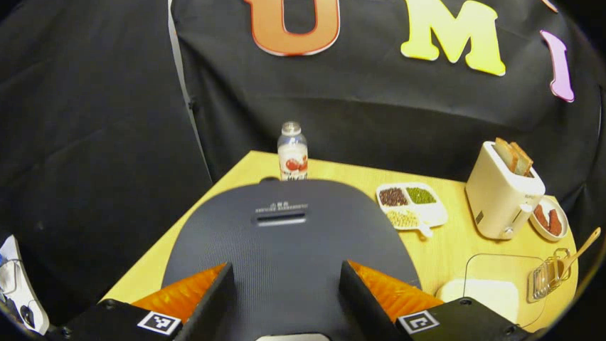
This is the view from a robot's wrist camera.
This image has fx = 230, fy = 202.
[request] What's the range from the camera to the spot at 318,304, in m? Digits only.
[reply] 0.131
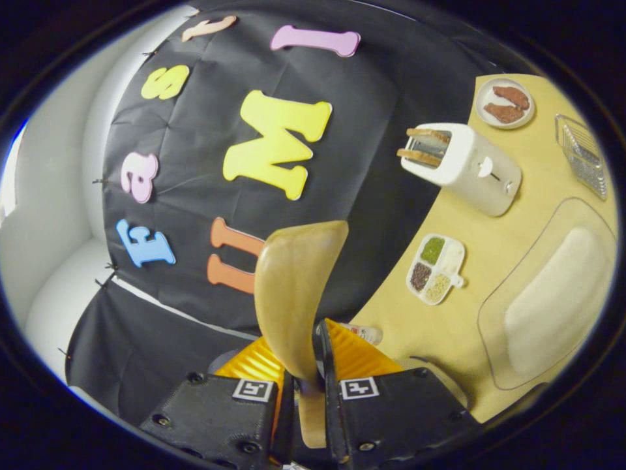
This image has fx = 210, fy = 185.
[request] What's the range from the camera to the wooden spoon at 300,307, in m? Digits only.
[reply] 0.072
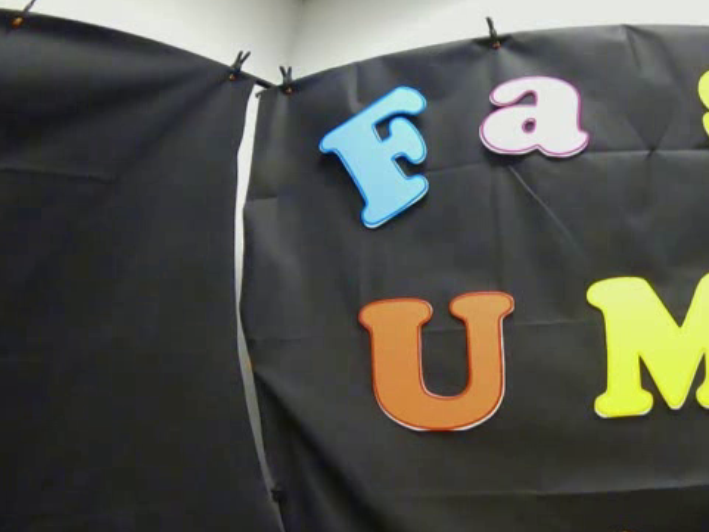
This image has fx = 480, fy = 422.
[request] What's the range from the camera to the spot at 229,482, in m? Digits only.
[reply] 0.916
